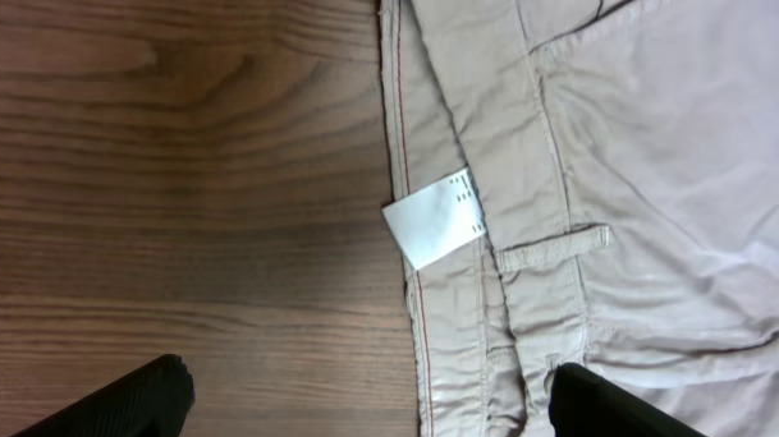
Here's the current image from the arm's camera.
The white label at (436, 217), left or right of the fingertips, and how much? [m] right 0.033 metres
What forward advance puts the fingertips level with the white label at (436, 217)? [m] 0.118 metres
